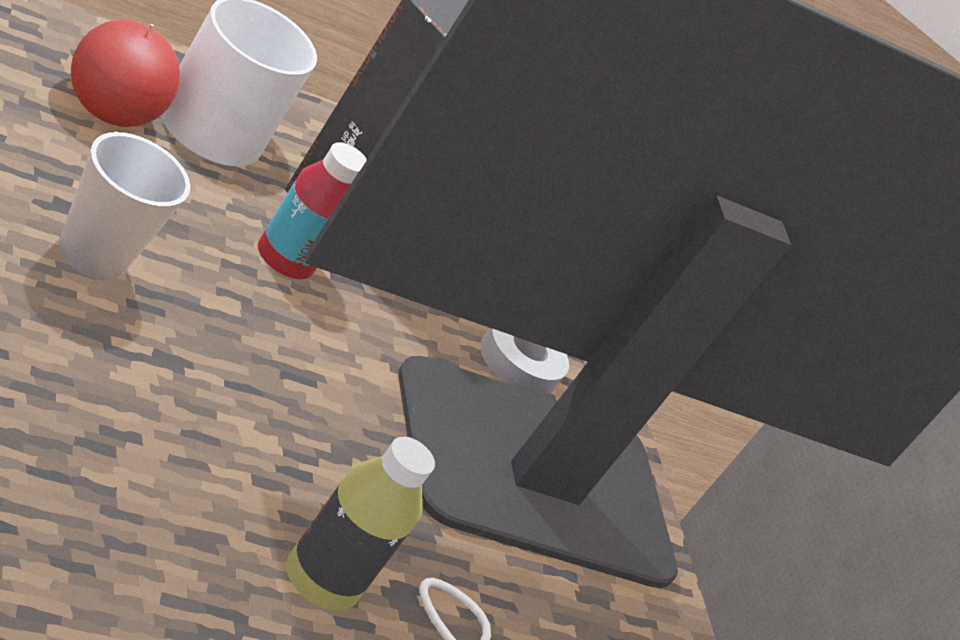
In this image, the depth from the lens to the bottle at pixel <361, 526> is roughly one hundred twenty-five centimetres.
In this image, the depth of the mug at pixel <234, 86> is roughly one hundred fifty-five centimetres.
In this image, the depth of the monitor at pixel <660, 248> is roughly one hundred thirty-seven centimetres.
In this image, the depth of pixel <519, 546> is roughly one hundred forty-three centimetres.
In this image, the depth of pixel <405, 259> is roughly one hundred thirty-five centimetres.
